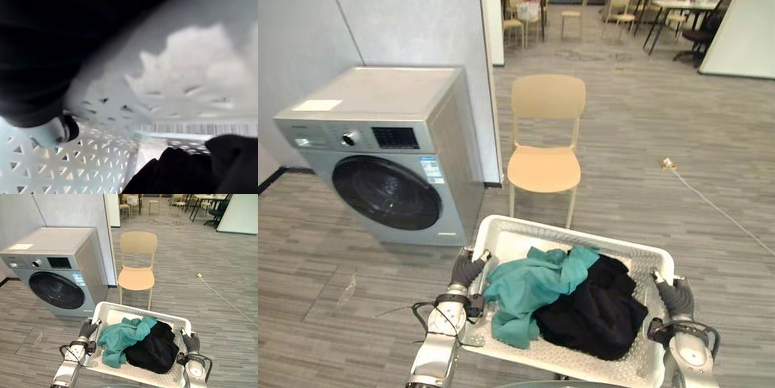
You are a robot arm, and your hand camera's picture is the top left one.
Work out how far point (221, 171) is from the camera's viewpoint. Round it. 0.07 metres.
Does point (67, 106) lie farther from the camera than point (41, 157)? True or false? False.
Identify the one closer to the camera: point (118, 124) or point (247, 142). Point (247, 142).
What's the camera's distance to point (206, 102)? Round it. 0.06 metres.
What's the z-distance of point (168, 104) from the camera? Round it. 0.07 metres.
